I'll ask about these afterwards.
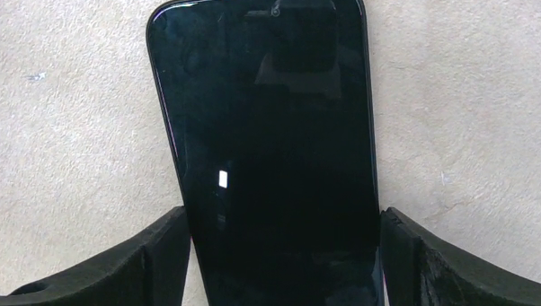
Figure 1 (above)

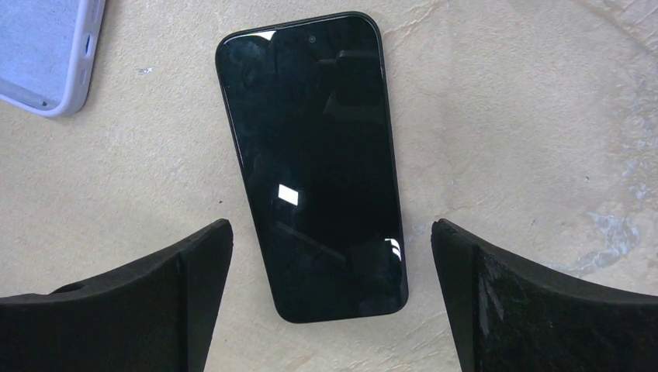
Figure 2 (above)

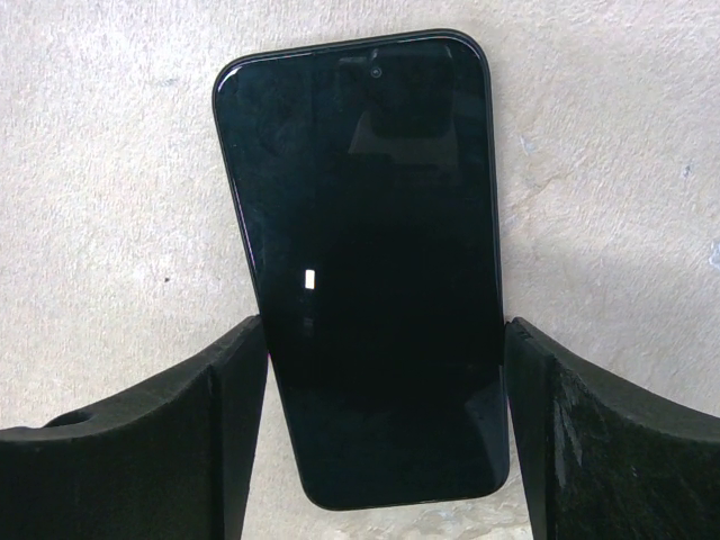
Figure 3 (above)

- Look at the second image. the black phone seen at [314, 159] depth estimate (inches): 6.1
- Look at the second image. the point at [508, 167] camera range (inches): 6.3
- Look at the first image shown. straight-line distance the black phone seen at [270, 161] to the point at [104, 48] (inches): 2.8
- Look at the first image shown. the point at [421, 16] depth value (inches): 5.2
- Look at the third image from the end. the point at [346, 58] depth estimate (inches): 5.0
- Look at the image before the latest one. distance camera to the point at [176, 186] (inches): 6.6
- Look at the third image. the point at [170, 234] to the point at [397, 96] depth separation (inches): 1.2
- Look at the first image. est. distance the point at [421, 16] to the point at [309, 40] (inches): 1.6
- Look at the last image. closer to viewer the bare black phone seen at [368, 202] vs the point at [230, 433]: point at [230, 433]
